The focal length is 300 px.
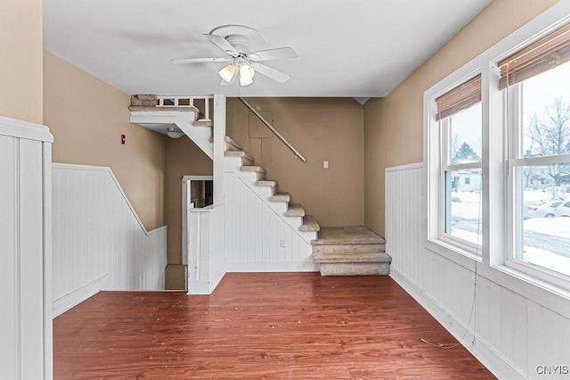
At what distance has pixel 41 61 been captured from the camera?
1142 millimetres

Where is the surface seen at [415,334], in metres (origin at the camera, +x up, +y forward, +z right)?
(-1.15, 2.40, 1.03)

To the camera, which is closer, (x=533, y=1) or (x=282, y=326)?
(x=533, y=1)

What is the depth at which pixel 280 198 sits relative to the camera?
411 cm

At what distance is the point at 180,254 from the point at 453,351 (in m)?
4.48

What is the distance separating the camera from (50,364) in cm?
119

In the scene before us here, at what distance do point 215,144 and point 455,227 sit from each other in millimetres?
3012

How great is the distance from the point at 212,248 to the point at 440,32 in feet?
9.76

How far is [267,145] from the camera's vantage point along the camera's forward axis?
507cm

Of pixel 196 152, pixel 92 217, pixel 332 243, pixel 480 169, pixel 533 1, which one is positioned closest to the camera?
pixel 533 1

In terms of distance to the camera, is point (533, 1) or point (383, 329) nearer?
point (533, 1)

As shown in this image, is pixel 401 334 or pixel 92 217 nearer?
pixel 401 334

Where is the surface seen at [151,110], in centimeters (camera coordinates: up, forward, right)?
(109, 414, -182)

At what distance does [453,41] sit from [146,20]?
7.72ft

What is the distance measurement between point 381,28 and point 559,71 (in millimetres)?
1180

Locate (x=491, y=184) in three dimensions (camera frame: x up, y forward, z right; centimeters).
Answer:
(4, 197, 134)

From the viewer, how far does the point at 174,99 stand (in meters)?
4.25

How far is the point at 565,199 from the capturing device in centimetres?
157

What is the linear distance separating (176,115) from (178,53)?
1488mm

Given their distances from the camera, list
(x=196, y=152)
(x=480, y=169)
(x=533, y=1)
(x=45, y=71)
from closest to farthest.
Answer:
1. (x=533, y=1)
2. (x=480, y=169)
3. (x=45, y=71)
4. (x=196, y=152)

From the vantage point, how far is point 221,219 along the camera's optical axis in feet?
12.8

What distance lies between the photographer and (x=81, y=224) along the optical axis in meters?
3.12

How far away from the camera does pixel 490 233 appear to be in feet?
6.47
